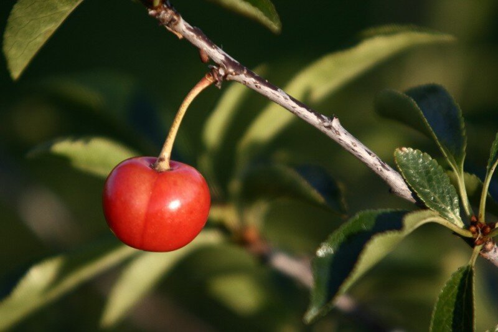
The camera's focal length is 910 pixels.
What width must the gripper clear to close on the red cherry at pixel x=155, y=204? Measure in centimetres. About 1.8 centimetres, judging by the image.
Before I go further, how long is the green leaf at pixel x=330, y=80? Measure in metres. Roughly 0.051 metres at its longest.
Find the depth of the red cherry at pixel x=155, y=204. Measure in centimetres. Maybe 14.8 centimetres.
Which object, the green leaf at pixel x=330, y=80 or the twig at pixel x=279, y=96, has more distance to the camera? I think the green leaf.
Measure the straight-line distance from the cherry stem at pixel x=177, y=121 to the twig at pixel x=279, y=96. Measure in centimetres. Roughly 2.0 centimetres.
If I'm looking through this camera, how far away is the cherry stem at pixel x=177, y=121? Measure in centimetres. I'd estimate 15.1 centimetres.
